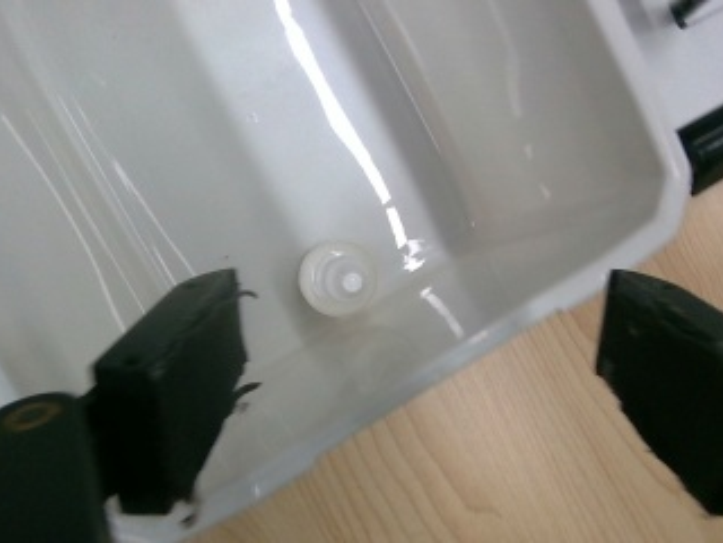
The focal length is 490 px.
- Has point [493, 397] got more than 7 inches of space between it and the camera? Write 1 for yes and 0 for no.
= 1
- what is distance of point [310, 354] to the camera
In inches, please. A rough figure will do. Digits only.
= 9
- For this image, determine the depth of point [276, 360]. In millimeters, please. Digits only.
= 236
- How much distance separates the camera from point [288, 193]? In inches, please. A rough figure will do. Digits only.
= 9
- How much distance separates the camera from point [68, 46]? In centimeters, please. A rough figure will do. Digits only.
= 23
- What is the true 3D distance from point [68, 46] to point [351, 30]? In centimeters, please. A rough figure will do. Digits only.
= 13
